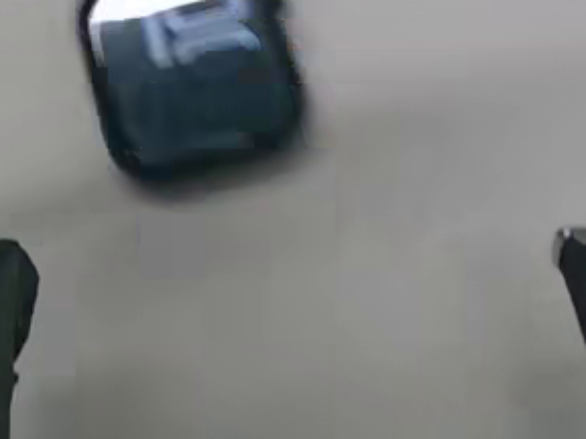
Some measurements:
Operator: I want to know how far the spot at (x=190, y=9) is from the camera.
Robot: 14.0 cm
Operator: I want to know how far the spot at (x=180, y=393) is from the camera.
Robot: 11.0 cm
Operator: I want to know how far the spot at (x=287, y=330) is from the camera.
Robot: 12.0 cm
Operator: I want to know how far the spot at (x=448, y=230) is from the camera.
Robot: 12.8 cm
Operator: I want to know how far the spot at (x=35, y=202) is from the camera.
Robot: 12.5 cm
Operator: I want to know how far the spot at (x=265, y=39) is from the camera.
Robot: 13.7 cm
